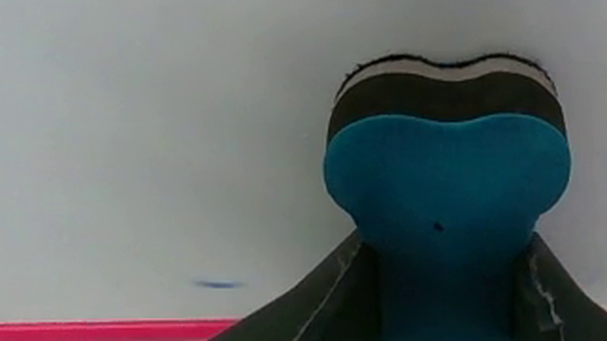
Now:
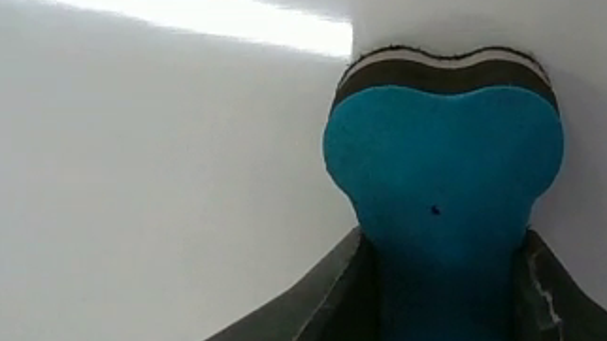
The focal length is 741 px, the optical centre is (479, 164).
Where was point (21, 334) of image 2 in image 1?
hidden
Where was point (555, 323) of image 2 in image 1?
on the gripper
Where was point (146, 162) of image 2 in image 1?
hidden
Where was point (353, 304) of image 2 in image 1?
on the gripper
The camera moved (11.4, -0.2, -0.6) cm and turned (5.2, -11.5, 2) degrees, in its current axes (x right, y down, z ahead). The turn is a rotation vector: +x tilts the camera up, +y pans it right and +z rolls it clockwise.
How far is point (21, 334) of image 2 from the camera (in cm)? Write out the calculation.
Same point in image 1: hidden, so can't triangulate
Depth by eye ≈ 17.8 cm
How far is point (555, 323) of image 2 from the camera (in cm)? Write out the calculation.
Same point in image 1: it moves with the camera, so can't triangulate
Depth by eye ≈ 9.5 cm
